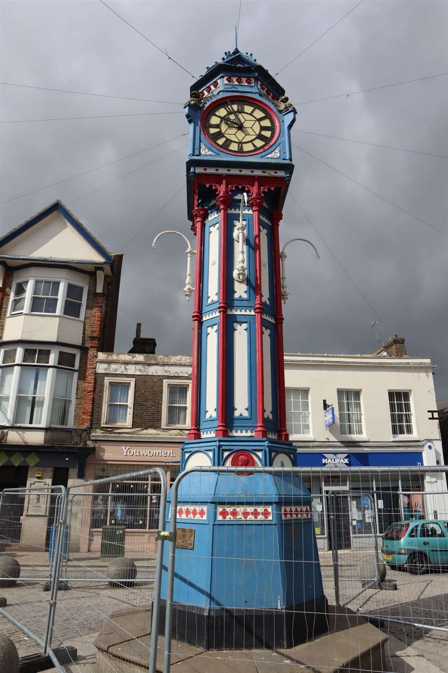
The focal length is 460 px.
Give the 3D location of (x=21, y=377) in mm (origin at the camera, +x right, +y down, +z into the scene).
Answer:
(-8048, 1610, 18500)

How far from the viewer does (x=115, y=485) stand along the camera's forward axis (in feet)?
28.8

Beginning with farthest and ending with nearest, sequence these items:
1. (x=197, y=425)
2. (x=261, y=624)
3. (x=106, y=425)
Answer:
1. (x=106, y=425)
2. (x=197, y=425)
3. (x=261, y=624)

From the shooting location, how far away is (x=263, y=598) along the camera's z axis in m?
5.36

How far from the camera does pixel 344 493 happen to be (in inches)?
372

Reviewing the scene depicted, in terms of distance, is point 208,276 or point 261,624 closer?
point 261,624

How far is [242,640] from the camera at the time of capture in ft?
17.1

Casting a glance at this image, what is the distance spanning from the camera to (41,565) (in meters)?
12.6

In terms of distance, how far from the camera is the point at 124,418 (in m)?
19.0

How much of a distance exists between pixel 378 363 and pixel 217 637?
57.5 feet

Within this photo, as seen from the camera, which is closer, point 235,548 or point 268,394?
point 235,548

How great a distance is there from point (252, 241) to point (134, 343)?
15.9m

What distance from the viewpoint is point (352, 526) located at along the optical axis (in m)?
9.39

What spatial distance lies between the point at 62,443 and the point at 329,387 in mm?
11448

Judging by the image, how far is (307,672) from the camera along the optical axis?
450 centimetres

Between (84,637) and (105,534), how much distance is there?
1.37 m

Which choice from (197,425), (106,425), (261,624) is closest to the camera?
(261,624)

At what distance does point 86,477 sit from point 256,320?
1335 cm

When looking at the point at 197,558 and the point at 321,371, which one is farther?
the point at 321,371

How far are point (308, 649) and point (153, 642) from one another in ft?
6.89

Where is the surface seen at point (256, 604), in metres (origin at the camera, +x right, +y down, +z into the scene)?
(0.37, 3.08, 5.35)

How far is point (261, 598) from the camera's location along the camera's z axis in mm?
5367

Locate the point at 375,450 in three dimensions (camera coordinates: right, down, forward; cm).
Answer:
(645, 486, 1983)
